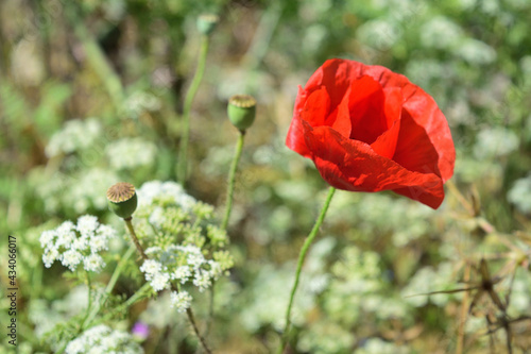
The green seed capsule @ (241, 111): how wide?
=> Somewhere near 11 mm.
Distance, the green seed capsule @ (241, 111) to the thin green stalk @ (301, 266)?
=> They're about 65 mm apart.
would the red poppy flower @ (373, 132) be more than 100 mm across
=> No.
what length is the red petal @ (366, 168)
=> around 51 mm
